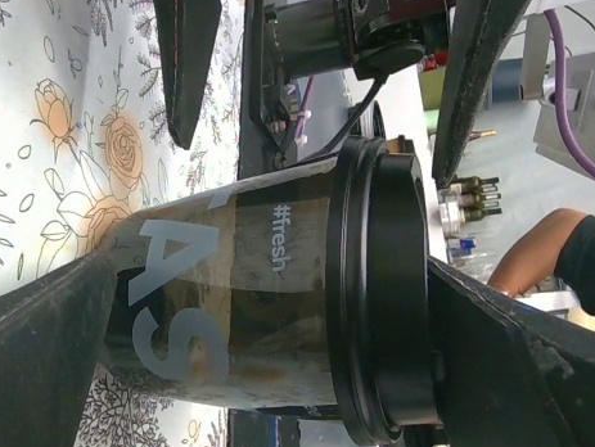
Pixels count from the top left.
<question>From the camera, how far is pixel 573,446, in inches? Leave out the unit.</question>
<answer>2.9</answer>
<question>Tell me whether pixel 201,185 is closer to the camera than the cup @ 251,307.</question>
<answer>No</answer>
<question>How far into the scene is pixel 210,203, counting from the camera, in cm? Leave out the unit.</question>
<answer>15.2</answer>
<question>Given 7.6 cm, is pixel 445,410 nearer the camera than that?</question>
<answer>No</answer>
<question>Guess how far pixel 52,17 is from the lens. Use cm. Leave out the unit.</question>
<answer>16.4</answer>
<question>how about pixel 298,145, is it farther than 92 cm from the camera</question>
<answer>No</answer>
